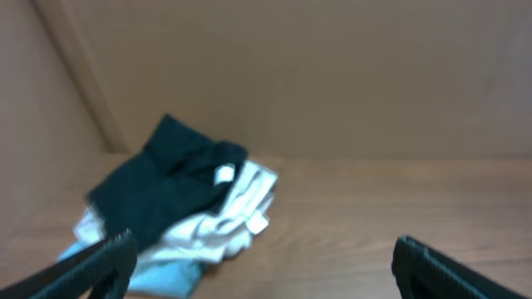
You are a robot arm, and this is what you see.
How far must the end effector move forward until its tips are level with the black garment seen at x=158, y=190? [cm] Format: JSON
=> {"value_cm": 27.8}
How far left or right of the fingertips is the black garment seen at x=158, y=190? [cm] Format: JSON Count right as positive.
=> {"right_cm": -16.9}
